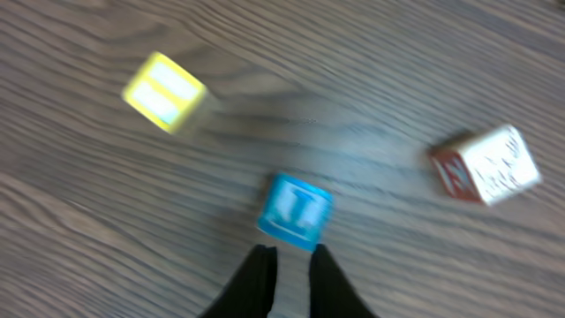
[request] Along the viewing direction, how far away is the blurred blue cube at pixel x=296, y=210?
a: 0.23 metres
b: 0.14 metres
[reply] b
[request] Check: point x=371, y=244 nearer than 0.085 metres to camera?
a: Yes
b: No
[reply] b
[request] What's the camera depth reading for point x=94, y=251?
a: 0.03 metres
b: 0.17 metres
c: 0.10 metres
d: 0.05 metres
[reply] b
[request] How far does point x=536, y=71 lie from the point of view of this shot?
a: 0.04 metres
b: 0.08 metres
c: 0.17 metres
[reply] c
[request] Estimate the distance between the camera and point x=254, y=147.
a: 1.33 metres
b: 0.17 metres
c: 0.67 metres
d: 0.34 metres
[reply] b
